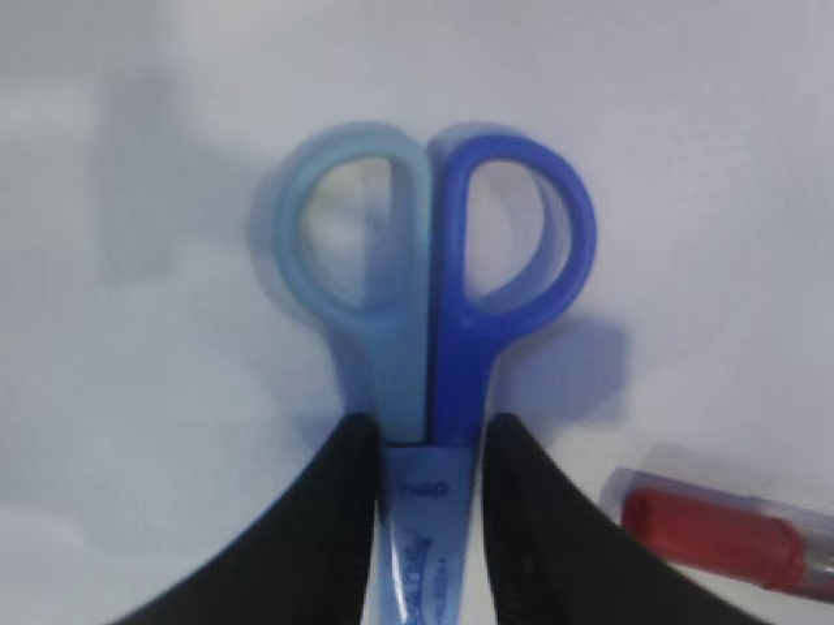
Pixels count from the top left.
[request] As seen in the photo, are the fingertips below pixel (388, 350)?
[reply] yes
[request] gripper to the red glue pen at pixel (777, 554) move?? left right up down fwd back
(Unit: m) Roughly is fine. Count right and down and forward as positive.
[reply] [+0.07, +0.02, +0.00]
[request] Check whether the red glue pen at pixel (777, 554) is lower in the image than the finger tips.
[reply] yes
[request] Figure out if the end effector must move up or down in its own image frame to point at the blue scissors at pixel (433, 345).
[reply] up
